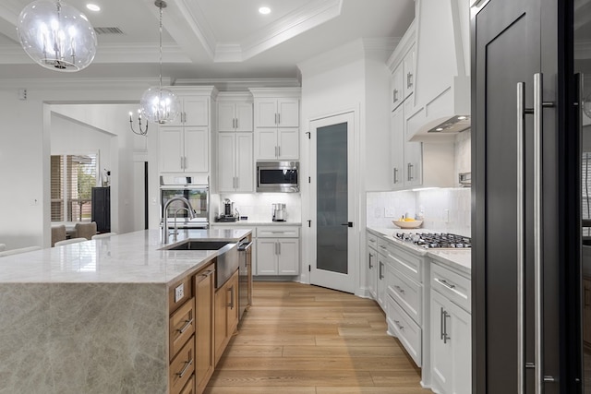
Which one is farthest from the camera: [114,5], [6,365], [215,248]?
[114,5]

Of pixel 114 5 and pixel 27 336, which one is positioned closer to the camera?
pixel 27 336

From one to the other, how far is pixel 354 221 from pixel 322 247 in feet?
2.20

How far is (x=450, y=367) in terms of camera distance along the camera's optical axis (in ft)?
6.50

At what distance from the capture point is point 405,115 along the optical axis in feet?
12.2

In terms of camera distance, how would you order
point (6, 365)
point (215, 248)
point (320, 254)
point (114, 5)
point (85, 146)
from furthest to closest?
point (85, 146) > point (320, 254) > point (114, 5) > point (215, 248) > point (6, 365)

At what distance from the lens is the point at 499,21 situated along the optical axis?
1.10m

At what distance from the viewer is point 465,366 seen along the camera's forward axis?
1.78 metres

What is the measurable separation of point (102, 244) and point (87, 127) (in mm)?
7641

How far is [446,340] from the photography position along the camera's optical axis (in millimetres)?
2031

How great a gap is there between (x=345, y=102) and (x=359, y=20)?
1038mm

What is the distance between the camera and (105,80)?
570cm

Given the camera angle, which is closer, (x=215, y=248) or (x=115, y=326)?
(x=115, y=326)

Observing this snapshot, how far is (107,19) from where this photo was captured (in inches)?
168

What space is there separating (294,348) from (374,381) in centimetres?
78

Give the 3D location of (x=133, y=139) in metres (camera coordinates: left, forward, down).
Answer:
(4.44, 9.45, -1.57)

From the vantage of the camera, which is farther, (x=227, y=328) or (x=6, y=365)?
(x=227, y=328)

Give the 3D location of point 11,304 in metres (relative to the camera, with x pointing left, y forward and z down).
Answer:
(1.23, 1.49, 0.46)

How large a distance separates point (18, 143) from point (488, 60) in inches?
273

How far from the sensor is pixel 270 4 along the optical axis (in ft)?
13.2

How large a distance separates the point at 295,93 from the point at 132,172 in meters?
6.15

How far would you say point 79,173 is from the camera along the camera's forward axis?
30.0 feet

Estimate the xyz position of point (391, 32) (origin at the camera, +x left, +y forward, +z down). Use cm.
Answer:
(-118, 424, -202)
